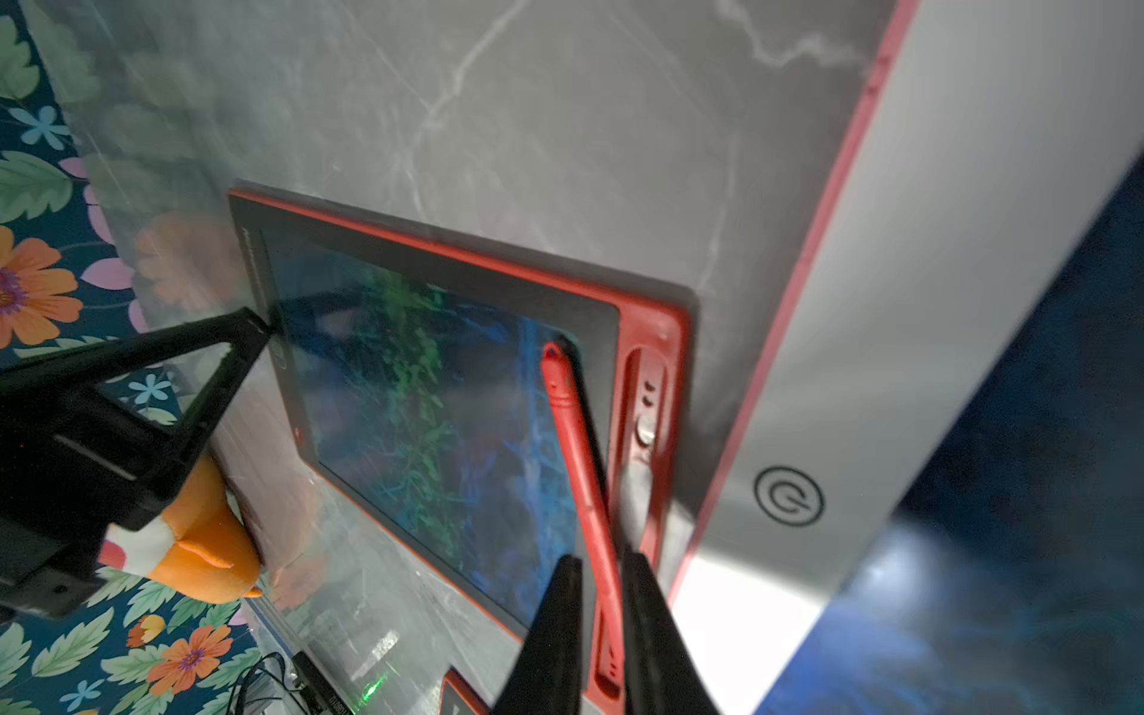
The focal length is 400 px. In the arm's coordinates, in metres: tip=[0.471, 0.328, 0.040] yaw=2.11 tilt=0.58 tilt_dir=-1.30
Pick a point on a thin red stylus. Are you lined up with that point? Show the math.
Thin red stylus: pixel (554, 363)
Spot straight below the gripper: (609, 541)
Error right in the picture ≈ -0.017 m
Error up in the picture ≈ 0.044 m
Picture right, in the arm's axes = (cos(yaw), sin(yaw)) = (cos(2.11), sin(2.11)) = (-0.513, 0.858)
Picture up, in the arm's axes = (-sin(yaw), cos(yaw)) = (-0.858, -0.513)
Move = error right · picture right + error up · picture up = -0.017 · (-0.513, 0.858) + 0.044 · (-0.858, -0.513) = (-0.029, -0.037) m
Goal = tip + move = (0.471, 0.328) + (-0.029, -0.037) = (0.442, 0.291) m
Distance to move = √((-0.029)² + (-0.037)²) = 0.047 m
Lined up (within 0.02 m)? 0.047 ≥ 0.02, so no
